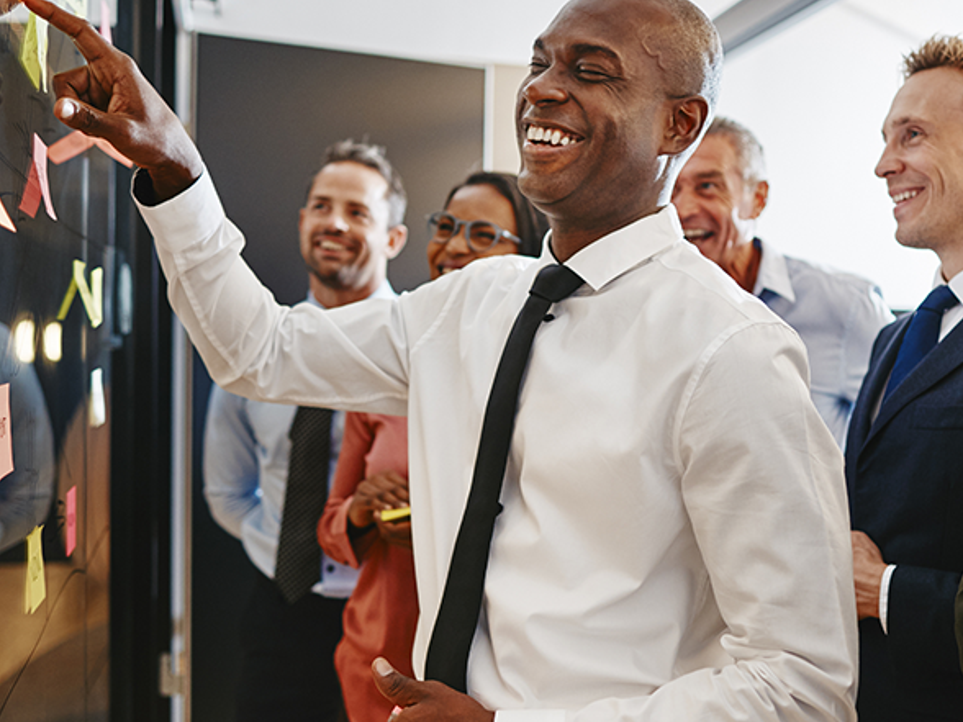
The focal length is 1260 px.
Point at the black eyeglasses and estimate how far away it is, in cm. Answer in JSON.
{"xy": [474, 231], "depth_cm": 192.8}
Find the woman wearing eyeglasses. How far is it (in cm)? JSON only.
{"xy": [382, 472], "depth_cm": 169.9}
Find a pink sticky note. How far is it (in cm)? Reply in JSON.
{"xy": [0, 431], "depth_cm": 96.8}
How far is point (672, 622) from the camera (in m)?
1.115
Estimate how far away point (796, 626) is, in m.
1.046
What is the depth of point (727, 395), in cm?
106.7
